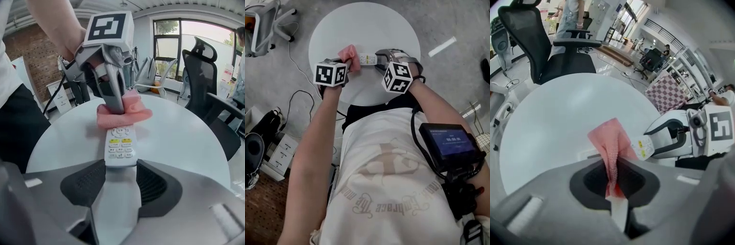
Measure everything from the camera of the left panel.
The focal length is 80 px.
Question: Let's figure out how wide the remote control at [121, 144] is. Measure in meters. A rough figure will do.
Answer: 0.05 m

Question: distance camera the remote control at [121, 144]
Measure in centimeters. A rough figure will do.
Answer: 12 cm

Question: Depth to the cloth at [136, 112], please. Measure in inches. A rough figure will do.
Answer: 6 in

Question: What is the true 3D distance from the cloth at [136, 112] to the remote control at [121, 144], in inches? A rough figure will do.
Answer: 3 in

